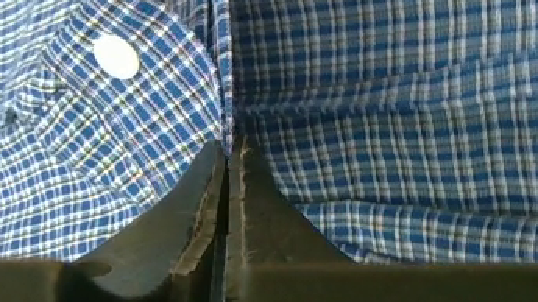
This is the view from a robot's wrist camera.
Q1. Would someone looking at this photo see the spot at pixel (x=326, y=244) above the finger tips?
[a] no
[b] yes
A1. a

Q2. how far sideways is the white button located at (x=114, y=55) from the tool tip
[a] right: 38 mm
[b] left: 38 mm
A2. b

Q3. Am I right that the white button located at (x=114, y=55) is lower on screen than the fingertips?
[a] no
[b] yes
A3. a

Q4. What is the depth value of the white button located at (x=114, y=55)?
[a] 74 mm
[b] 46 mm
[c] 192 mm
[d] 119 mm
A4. c

